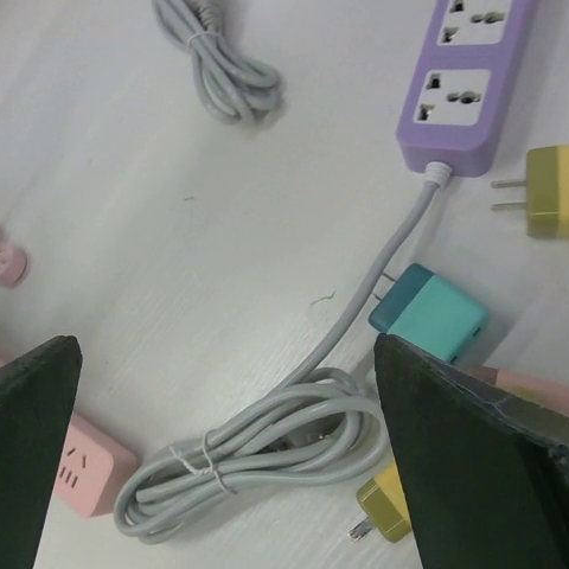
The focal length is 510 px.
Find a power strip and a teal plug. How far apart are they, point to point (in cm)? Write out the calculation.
Power strip: pixel (478, 30), depth ~ 28.0 cm
Teal plug: pixel (426, 313), depth ~ 25.6 cm
Difference across the image ~ 16.0 cm
Depth difference = 28.0 - 25.6 = 2.4 cm
Distance = sqrt(difference across the image**2 + depth difference**2) = sqrt(16.0**2 + 2.4**2) = 16.2 cm
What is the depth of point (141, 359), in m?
0.369
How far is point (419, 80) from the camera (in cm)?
28.9
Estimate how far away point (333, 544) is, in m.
0.272
